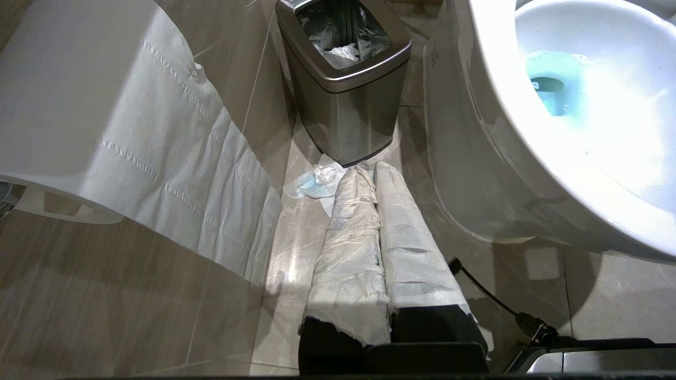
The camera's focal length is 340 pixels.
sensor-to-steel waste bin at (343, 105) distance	62.5 cm
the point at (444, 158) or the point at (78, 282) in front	The point at (78, 282)
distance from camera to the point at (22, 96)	15.9 cm
